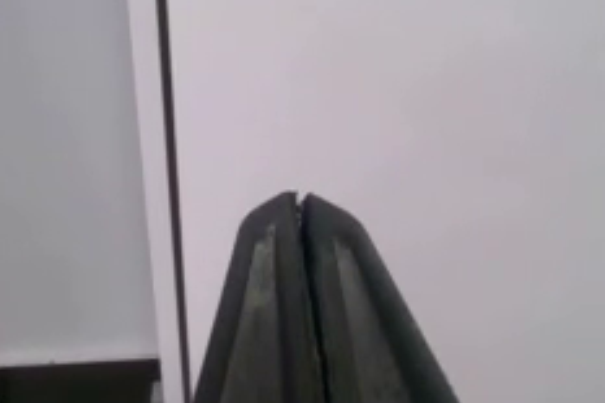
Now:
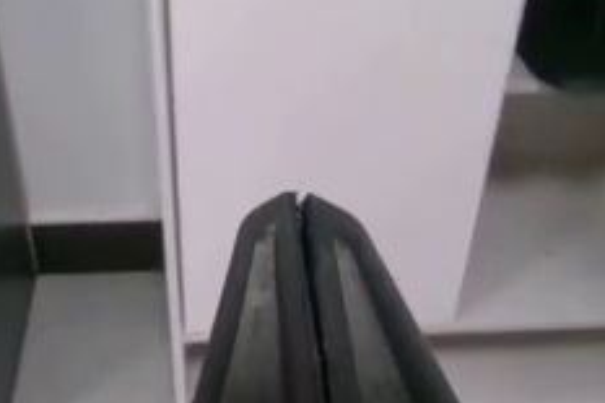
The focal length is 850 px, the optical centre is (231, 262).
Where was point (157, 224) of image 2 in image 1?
[155, 361]
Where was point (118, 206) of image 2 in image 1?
[107, 343]
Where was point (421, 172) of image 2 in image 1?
[574, 390]
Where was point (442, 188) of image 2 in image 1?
out of view
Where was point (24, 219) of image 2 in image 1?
out of view
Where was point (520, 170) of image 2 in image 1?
out of view
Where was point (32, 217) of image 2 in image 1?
out of view
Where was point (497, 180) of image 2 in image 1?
out of view
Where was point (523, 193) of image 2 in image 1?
out of view
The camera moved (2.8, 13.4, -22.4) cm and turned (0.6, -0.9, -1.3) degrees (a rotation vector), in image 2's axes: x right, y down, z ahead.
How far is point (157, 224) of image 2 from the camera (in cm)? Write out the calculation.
Match in image 1: (155, 361)
Lens distortion: small
Without the rotation = (155, 361) rotated by (-0.6, 0.9, 1.3) degrees = (166, 368)
Disparity in y = 368 - 224 = 144 px
Pixels from centre = 368 - 262 = 106 px
Depth = (focal length · move down - pixels from centre · move ahead) / disparity = (850 · 13.4 - 106 · (-22.4)) / 144 = (11390 - (-2374.4)) / 144 = 13764.4 / 144 = 95.6 cm
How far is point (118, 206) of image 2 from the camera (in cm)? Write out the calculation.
Match in image 1: (107, 343)
Lens distortion: small
Without the rotation = (107, 343) rotated by (-0.6, 0.9, 1.3) degrees = (119, 349)
Disparity in y = 349 - 206 = 143 px
Pixels from centre = 349 - 262 = 87 px
Depth = (focal length · move down - pixels from centre · move ahead) / disparity = (850 · 13.4 - 87 · (-22.4)) / 143 = (11390 - (-1948.8)) / 143 = 13338.8 / 143 = 93.3 cm
